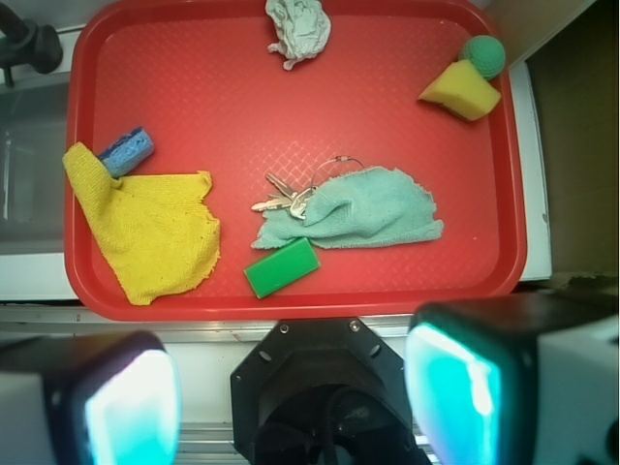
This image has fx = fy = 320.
Prompt: Where in the image can you see the tray?
Response: (243, 87)

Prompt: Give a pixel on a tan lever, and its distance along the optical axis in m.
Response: No tan lever visible.

